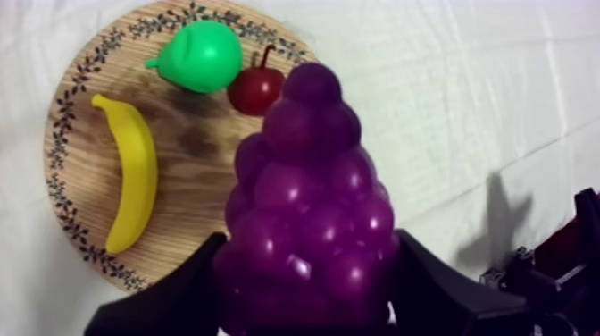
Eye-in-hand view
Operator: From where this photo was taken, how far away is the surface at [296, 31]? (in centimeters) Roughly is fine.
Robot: 35 cm
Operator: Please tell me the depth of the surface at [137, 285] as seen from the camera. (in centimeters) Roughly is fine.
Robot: 33 cm
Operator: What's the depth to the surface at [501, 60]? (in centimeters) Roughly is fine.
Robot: 43 cm
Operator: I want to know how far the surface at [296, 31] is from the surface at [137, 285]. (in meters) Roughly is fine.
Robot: 0.32 m
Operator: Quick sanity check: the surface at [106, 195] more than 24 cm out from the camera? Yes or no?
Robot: yes
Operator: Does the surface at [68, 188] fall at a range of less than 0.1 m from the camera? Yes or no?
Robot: no
